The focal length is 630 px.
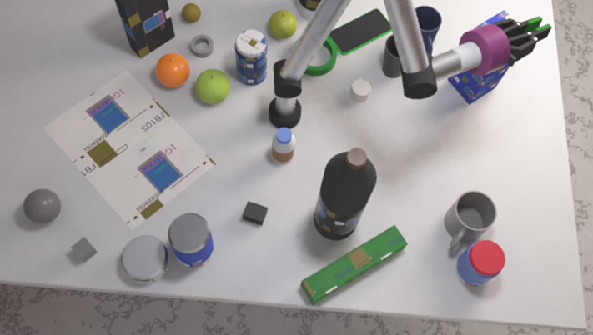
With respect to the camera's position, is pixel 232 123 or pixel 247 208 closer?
pixel 247 208

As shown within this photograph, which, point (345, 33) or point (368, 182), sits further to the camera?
point (345, 33)

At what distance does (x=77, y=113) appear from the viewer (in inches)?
51.74

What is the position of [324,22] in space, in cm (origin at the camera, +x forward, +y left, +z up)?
(100.3, -4.5, 23.2)

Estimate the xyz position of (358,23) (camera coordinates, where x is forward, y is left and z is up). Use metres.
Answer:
(1.430, -0.141, 0.329)

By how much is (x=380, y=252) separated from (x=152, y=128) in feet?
1.75

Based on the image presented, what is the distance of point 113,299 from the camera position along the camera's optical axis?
5.928 ft

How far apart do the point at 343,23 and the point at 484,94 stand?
358 millimetres

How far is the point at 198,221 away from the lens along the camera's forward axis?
1.12 meters

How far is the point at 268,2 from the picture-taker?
144.9cm

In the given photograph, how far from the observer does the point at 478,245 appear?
114.8 cm

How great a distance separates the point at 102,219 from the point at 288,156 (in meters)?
0.38

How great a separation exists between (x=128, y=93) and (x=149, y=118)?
76 millimetres

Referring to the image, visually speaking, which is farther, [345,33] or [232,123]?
[345,33]

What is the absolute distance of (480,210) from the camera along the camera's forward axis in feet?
4.12

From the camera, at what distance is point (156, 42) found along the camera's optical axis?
53.71 inches

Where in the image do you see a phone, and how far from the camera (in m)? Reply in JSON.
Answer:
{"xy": [360, 32], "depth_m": 1.422}

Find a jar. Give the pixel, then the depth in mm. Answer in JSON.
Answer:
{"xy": [251, 57], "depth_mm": 1258}

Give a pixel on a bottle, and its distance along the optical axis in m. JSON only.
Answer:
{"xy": [344, 193], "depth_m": 1.016}

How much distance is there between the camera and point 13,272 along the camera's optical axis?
118.2 centimetres
